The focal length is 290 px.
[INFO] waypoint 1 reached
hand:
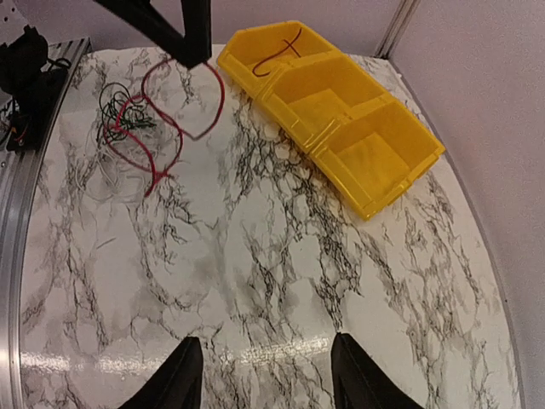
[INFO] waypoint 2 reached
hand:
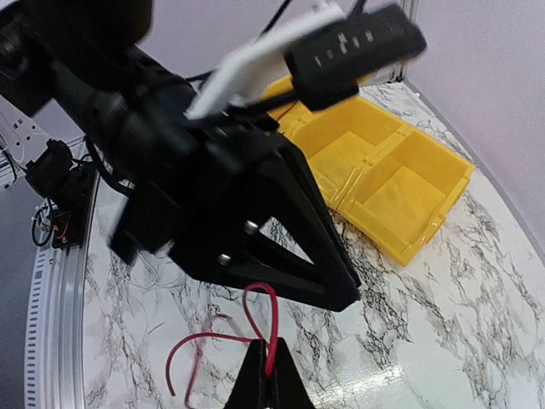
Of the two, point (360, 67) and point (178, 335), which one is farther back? Point (178, 335).
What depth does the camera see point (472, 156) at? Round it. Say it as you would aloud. Forty-eight centimetres.
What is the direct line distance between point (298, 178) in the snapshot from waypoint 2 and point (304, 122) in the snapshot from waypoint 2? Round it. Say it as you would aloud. Thirty-one centimetres.
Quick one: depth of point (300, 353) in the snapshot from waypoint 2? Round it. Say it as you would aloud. Thirty-one centimetres.
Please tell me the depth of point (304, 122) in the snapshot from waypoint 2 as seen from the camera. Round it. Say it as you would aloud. Forty-three centimetres.
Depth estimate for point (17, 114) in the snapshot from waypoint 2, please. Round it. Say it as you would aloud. Thirty centimetres.
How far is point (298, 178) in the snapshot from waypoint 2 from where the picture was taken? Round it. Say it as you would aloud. Fourteen centimetres.
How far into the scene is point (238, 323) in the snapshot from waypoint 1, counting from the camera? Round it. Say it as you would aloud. Thirty centimetres.
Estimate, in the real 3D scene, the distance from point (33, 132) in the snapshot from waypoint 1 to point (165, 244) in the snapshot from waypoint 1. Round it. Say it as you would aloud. Thirty centimetres.
